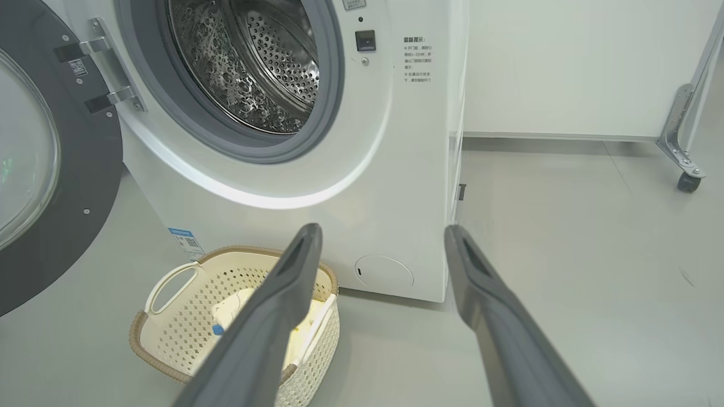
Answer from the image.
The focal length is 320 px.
Point (116, 110) sits 43 cm from the camera.
Point (414, 173) sits 38 cm from the camera.
Point (524, 48) sits 76 cm from the camera.
Point (400, 246) sits 46 cm from the camera.
Point (661, 358) sits 43 cm from the camera.
Point (443, 51) sits 29 cm from the camera.
Point (529, 168) sits 87 cm from the camera.
